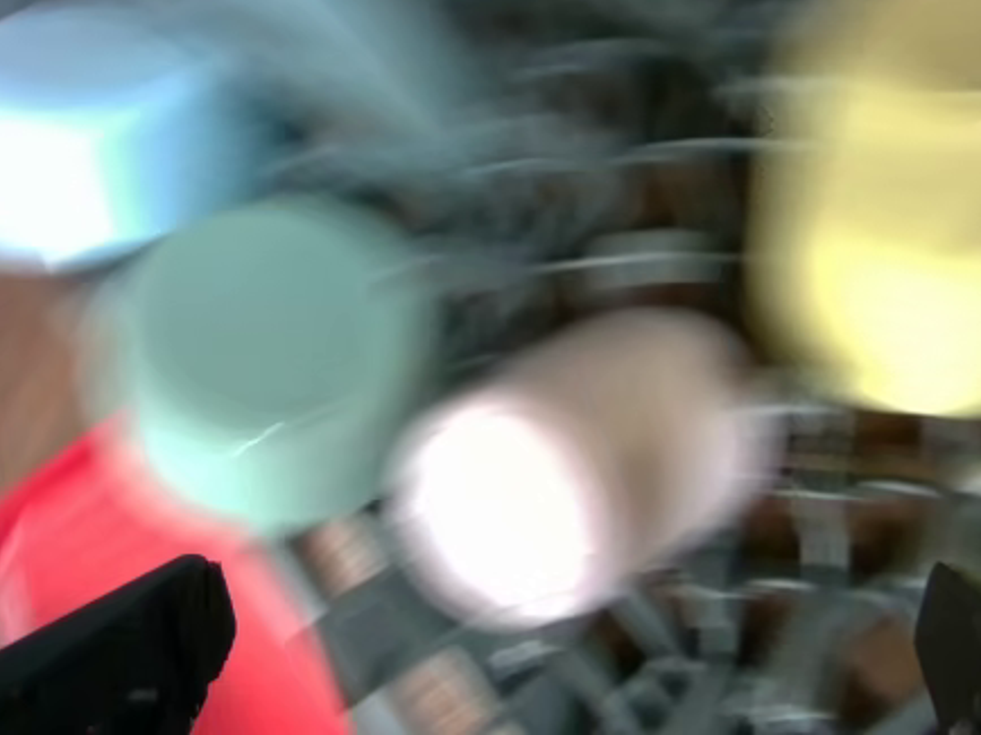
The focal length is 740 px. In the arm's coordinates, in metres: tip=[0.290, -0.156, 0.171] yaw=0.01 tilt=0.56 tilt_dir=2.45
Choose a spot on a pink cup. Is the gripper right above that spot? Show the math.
Pink cup: pixel (575, 476)
Going straight down, the gripper lands at: (786, 392)
Error right in the image ≈ -0.027 m
Error up in the image ≈ -0.004 m
Image right, in the arm's axes = (cos(yaw), sin(yaw)) = (cos(0.01), sin(0.01)) = (1.000, 0.010)
Image up, in the arm's axes = (-sin(yaw), cos(yaw)) = (-0.010, 1.000)
Move = error right × image right + error up × image up = -0.027 × (1.000, 0.010) + (-0.004) × (-0.010, 1.000) = (-0.027, -0.004) m
Goal = tip + move = (0.290, -0.156) + (-0.027, -0.004) = (0.263, -0.160) m
Length of the move = √((-0.027)² + (-0.004)²) = 0.027 m
Lined up (within 0.02 m)? 0.027 ≥ 0.02, so no
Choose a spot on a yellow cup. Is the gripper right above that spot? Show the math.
Yellow cup: pixel (961, 170)
Going straight down, the gripper lands at: (786, 392)
Error right in the image ≈ 0.048 m
Error up in the image ≈ 0.066 m
Image right, in the arm's axes = (cos(yaw), sin(yaw)) = (cos(0.01), sin(0.01)) = (1.000, 0.010)
Image up, in the arm's axes = (-sin(yaw), cos(yaw)) = (-0.010, 1.000)
Move = error right × image right + error up × image up = 0.048 × (1.000, 0.010) + 0.066 × (-0.010, 1.000) = (0.047, 0.066) m
Goal = tip + move = (0.290, -0.156) + (0.047, 0.066) = (0.337, -0.090) m
Length of the move = √(0.047² + 0.066²) = 0.081 m
Lined up (within 0.02 m)? 0.081 ≥ 0.02, so no
